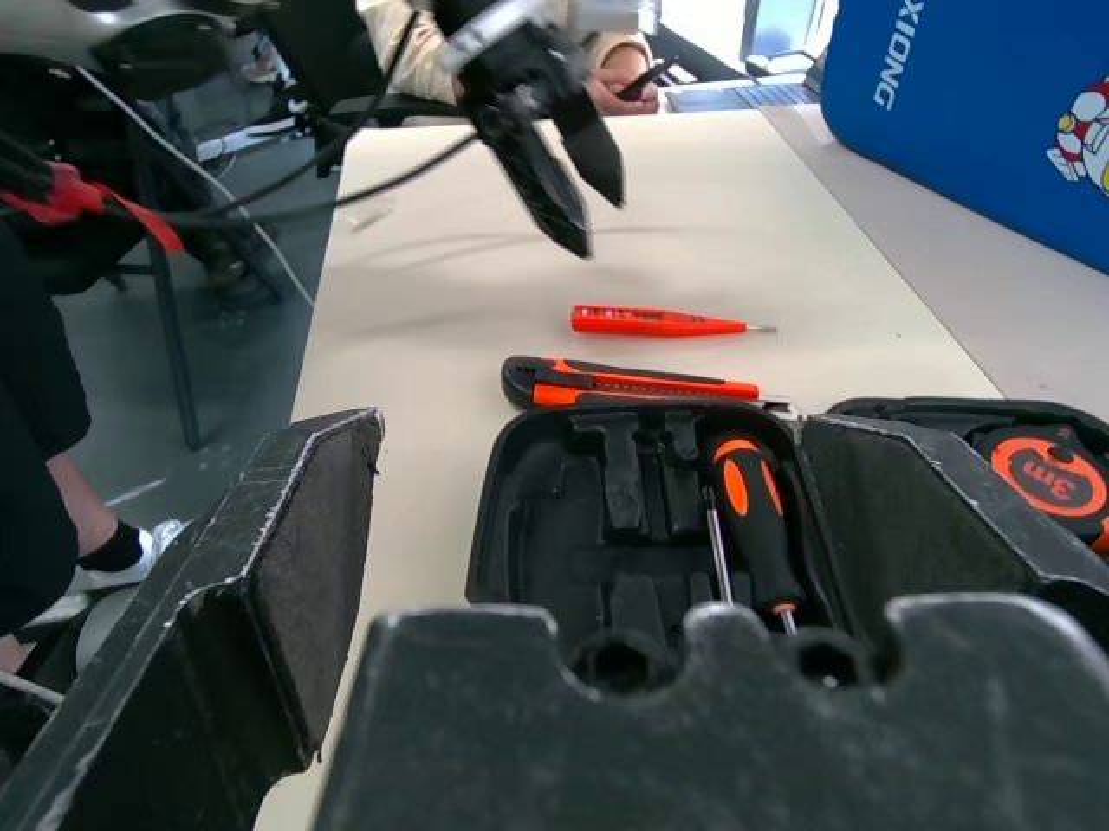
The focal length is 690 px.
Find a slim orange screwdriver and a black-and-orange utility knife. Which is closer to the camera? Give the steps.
Slim orange screwdriver: pixel (642, 321), depth ≈ 40.3 cm
Black-and-orange utility knife: pixel (538, 381), depth ≈ 35.9 cm
Compare the depths: 35.9 < 40.3
Closer: black-and-orange utility knife
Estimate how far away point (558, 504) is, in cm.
31.2
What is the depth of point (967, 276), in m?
0.45
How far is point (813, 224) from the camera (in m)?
0.50
